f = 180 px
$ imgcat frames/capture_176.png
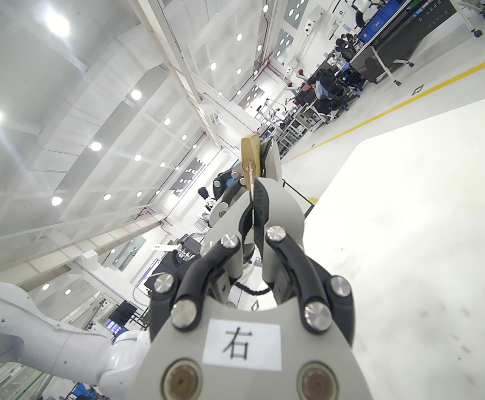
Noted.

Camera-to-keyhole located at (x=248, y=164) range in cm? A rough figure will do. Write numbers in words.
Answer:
fifteen centimetres
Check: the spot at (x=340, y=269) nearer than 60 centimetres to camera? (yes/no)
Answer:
yes
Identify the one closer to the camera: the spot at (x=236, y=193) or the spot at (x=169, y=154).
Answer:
the spot at (x=236, y=193)
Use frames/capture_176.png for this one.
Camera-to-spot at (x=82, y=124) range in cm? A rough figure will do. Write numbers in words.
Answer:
two hundred eighty-eight centimetres
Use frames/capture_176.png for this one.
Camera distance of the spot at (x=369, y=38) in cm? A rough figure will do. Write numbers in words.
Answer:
two hundred twelve centimetres
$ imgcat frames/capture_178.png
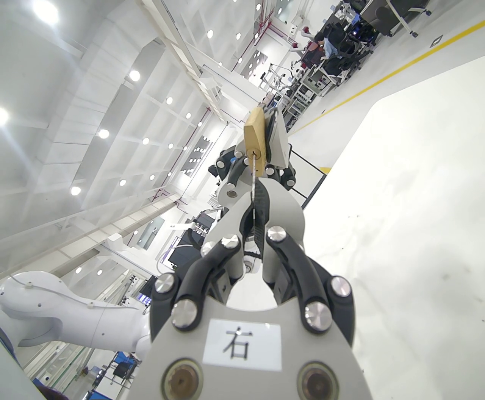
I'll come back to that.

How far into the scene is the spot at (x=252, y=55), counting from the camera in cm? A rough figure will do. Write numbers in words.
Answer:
five hundred ninety centimetres
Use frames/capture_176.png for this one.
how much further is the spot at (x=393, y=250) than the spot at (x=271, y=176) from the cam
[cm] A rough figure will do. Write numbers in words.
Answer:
ten centimetres
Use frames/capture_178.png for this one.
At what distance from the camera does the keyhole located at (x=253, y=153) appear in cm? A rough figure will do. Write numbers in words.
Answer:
fourteen centimetres
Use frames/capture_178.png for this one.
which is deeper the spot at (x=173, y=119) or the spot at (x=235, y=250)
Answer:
the spot at (x=173, y=119)
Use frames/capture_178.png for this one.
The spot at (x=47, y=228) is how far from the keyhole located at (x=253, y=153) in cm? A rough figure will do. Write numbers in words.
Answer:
five hundred six centimetres
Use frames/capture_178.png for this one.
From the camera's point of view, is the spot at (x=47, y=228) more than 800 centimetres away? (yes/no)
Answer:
no
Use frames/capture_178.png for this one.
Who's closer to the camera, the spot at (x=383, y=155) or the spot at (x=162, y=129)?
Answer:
the spot at (x=383, y=155)
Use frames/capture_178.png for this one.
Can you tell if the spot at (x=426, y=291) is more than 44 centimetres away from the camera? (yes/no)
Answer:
no
